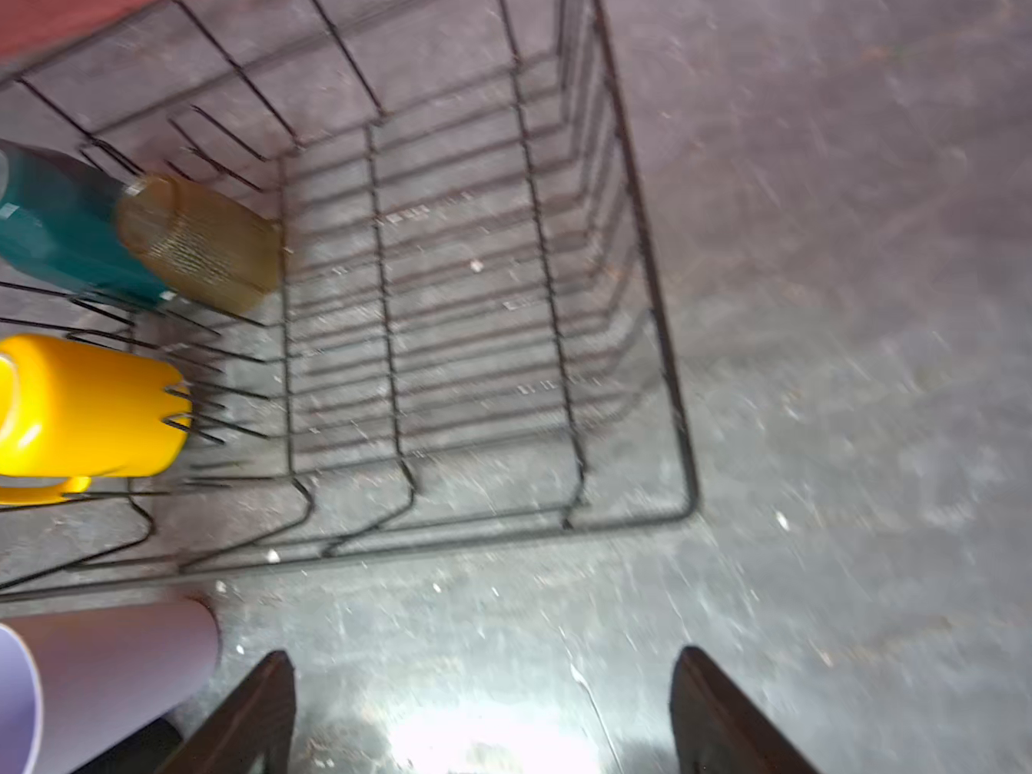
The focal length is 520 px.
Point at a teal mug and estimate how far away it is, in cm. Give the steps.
Pixel: (31, 201)
Opposite edges: (44, 281), (89, 166)
Apparent span = √((89 − 44)² + (281 − 166)²) = 123 px
True span ≈ 7.6 cm
Depth = focal length × true span / apparent span = 520 × 7.6 / 123 = 32.1 cm
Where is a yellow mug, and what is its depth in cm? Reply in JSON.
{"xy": [67, 406], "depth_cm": 29.9}
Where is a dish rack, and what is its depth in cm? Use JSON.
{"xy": [441, 400], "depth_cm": 35.0}
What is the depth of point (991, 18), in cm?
28.8
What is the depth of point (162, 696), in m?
0.322
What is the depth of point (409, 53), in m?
0.403
